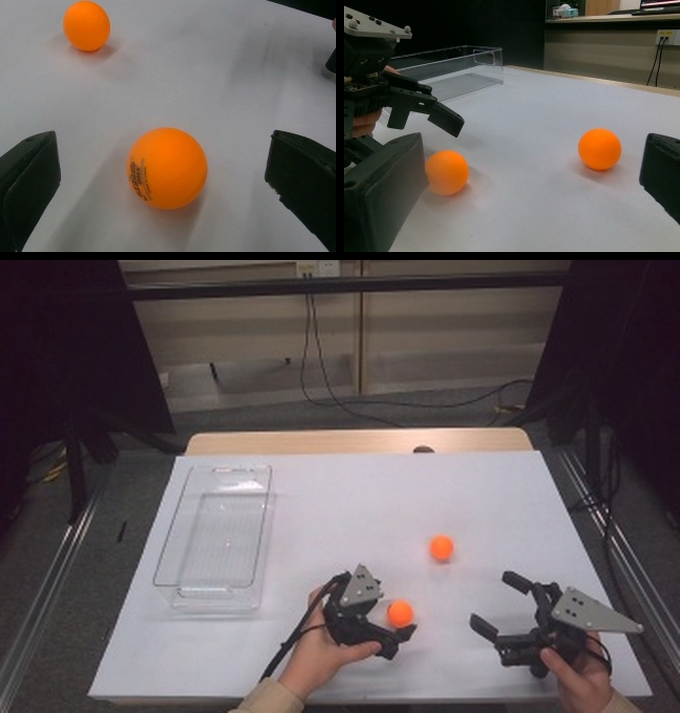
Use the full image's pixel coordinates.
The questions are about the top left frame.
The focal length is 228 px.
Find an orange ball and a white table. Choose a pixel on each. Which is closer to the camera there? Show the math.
Orange ball: at (167, 168), depth ≈ 9.7 cm
White table: at (209, 79), depth ≈ 20.3 cm
Comparison: 9.7 < 20.3
Answer: orange ball
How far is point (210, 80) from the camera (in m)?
0.20
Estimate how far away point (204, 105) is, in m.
0.18
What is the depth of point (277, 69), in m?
0.23
